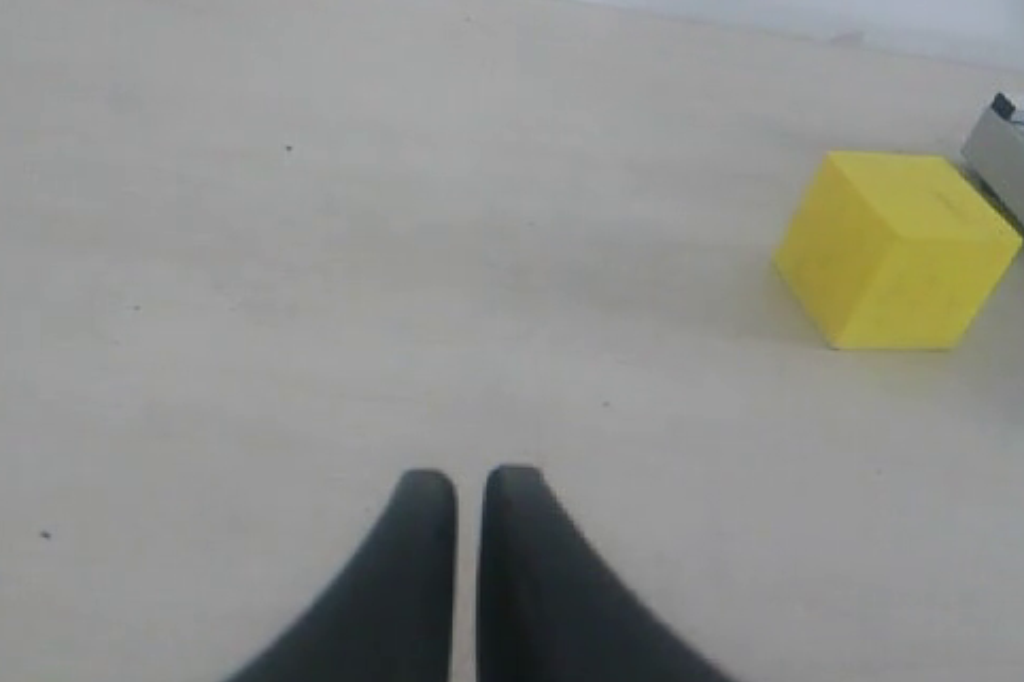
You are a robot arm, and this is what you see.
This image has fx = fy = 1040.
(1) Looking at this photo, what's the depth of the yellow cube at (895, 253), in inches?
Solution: 16.2
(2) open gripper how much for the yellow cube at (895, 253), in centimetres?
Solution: 8.4
